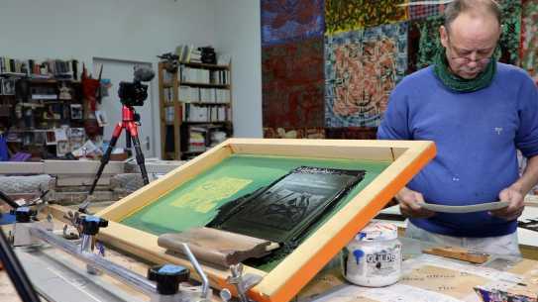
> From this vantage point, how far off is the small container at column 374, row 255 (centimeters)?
Around 145.6 centimeters
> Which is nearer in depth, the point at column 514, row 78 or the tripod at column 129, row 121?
The point at column 514, row 78
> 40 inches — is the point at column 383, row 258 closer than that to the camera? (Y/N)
N
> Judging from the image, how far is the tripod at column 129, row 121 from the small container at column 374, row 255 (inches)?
Around 52.3 inches
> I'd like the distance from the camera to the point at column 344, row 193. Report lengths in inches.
Around 61.3 inches
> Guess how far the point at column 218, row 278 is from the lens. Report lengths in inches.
Around 54.7 inches
